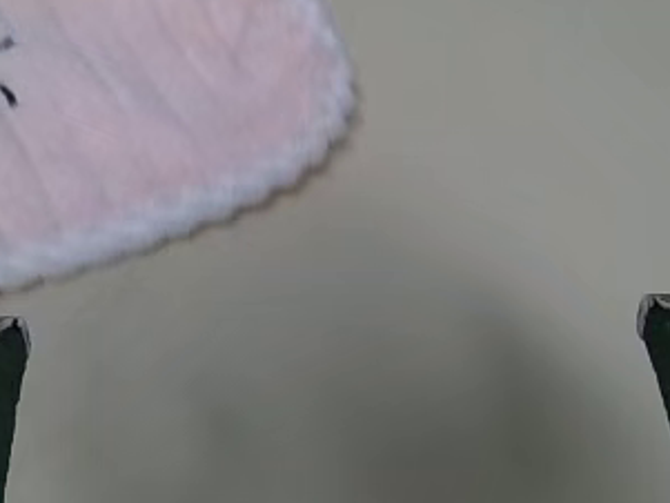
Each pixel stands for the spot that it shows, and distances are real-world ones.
Q1. Straight-line distance, point [188, 455] to point [446, 301]? Reply in plain English.
A1. Straight line: 2.7 inches.

Q2. Please report the distance between the lens and point [145, 406]. Reply in plain English.
A2. Estimated at 6.3 inches.

Q3. what is the distance from camera to point [143, 23] minus the distance to point [163, 168]
Reply in plain English.
A3. Around 1.2 inches deeper.

Q4. Does the gap between the lens and point [510, 366] exceed 10 inches? Answer yes or no.
A4. no

Q5. I'm trying to figure out if point [188, 455] or point [152, 90] is closer to the camera. Which? Reply in plain English.
A5. Going with point [188, 455].

